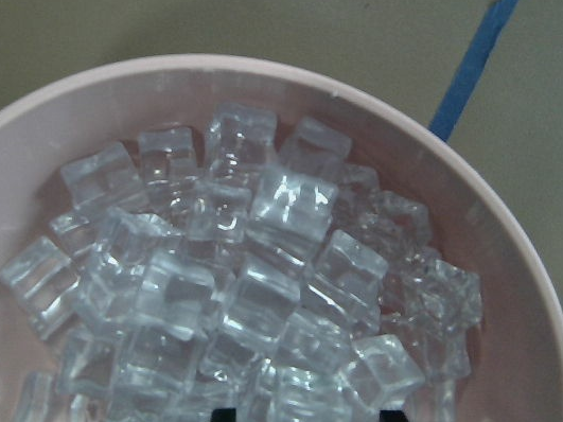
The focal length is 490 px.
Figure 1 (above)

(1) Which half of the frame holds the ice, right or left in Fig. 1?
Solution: left
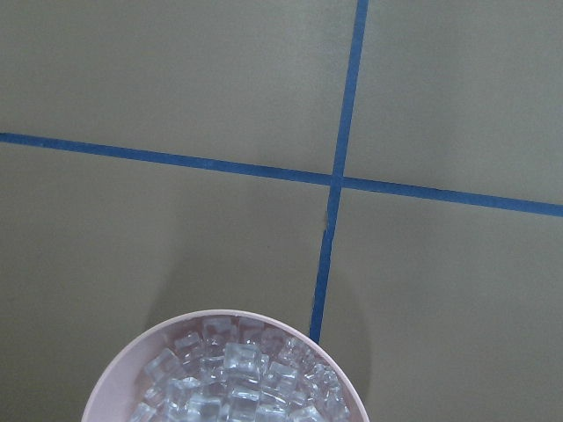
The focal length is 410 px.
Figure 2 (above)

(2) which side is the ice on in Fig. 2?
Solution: left
